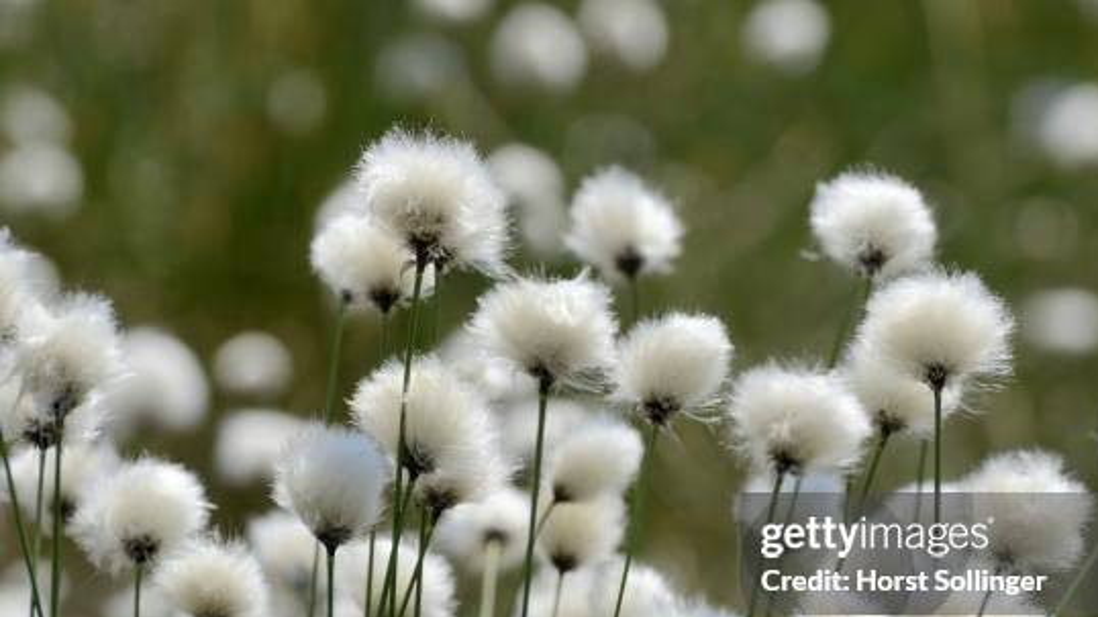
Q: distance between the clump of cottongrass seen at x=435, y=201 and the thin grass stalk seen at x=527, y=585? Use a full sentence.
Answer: The distance of the clump of cottongrass seen at x=435, y=201 from the thin grass stalk seen at x=527, y=585 is about 9.0 centimetres.
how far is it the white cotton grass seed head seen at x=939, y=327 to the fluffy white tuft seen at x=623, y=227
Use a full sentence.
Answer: The white cotton grass seed head seen at x=939, y=327 and the fluffy white tuft seen at x=623, y=227 are 14.4 centimetres apart.
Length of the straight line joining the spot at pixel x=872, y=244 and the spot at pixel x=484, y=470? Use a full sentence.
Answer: The distance from the spot at pixel x=872, y=244 to the spot at pixel x=484, y=470 is 12.6 centimetres.
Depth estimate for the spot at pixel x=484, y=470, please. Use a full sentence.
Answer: In this image, the depth of the spot at pixel x=484, y=470 is roughly 63.3 centimetres.
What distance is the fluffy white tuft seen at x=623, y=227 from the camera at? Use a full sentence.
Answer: Looking through the camera, the fluffy white tuft seen at x=623, y=227 is about 76.5 centimetres away.
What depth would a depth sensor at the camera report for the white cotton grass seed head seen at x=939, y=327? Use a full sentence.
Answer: In camera coordinates, the white cotton grass seed head seen at x=939, y=327 has a depth of 64.2 centimetres.
